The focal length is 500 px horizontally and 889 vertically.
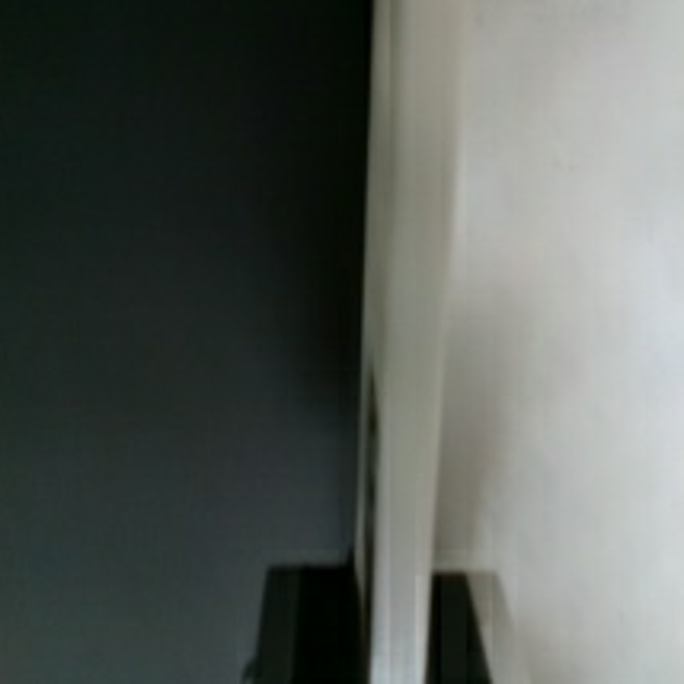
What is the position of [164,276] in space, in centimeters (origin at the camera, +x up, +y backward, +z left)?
(0.7, -9.5, 3.3)

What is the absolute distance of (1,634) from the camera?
113mm

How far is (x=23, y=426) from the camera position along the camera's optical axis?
0.335 ft

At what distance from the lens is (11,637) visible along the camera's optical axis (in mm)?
113

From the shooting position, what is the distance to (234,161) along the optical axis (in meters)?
0.090

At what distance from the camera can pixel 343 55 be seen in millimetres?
86

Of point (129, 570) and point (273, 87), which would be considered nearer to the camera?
point (273, 87)

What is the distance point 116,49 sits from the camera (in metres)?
0.087

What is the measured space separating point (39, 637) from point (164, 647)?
2.8 centimetres

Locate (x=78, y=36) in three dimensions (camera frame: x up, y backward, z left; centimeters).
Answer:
(2.9, -8.7, 4.5)

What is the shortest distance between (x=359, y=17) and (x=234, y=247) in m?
0.032

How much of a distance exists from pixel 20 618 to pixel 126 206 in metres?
0.061

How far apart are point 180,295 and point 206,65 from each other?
0.081ft

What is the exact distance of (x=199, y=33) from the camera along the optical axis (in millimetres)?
86

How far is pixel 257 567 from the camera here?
10.7 cm

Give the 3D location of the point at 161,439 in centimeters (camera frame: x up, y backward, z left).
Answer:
(-1.1, -10.1, 3.6)

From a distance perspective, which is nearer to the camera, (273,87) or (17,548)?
(273,87)

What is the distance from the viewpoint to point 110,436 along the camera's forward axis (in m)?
0.102

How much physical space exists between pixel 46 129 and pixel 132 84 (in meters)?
0.017

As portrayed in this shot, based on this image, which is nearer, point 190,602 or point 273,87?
point 273,87
